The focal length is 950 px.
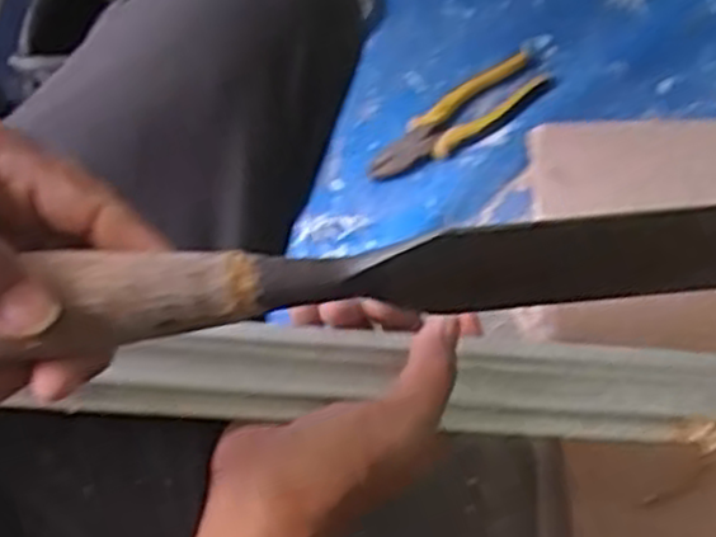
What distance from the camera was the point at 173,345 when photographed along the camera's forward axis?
43.5 centimetres

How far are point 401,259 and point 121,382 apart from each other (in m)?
0.160

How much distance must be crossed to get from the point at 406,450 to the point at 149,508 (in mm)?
129

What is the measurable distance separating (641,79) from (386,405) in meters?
0.747

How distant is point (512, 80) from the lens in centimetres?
101.9

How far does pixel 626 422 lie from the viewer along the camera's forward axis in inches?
17.58

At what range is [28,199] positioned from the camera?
32.6cm

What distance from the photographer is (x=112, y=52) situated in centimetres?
47.2

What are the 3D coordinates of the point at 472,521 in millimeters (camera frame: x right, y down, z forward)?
(100, 221, 823)

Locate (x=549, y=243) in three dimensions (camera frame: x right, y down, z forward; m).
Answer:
(0.063, -0.008, 0.318)

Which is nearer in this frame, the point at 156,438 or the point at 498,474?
the point at 156,438

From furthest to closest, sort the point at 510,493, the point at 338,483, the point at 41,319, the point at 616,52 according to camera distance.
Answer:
the point at 616,52, the point at 510,493, the point at 338,483, the point at 41,319

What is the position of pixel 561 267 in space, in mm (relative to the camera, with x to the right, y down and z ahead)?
(70, 0, 330)

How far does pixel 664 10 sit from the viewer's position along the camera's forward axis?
106.3 centimetres

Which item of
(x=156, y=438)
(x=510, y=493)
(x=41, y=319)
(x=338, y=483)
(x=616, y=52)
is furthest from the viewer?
(x=616, y=52)

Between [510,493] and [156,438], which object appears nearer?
[156,438]

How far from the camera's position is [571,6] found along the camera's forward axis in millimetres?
1074

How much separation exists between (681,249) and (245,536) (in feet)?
0.667

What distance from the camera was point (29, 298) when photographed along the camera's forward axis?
29.7cm

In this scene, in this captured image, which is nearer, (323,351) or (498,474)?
(323,351)

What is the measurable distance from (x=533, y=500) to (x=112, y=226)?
55.8 cm

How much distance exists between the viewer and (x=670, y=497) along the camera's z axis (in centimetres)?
76.3

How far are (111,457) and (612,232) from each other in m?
0.252
